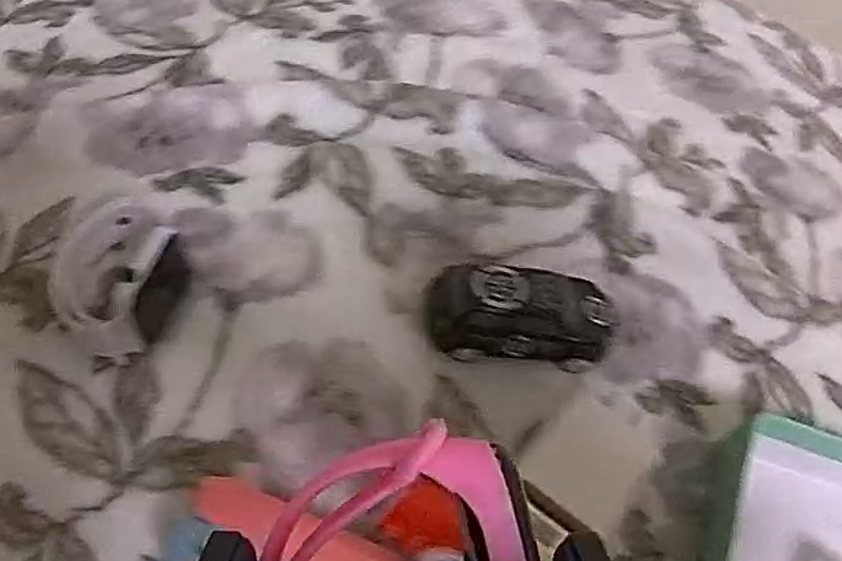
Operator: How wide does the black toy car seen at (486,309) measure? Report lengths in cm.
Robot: The black toy car seen at (486,309): about 3.3 cm.
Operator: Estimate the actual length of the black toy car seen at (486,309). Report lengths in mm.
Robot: It measures roughly 73 mm.
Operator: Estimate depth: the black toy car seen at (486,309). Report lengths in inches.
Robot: I'd estimate 10.5 in.
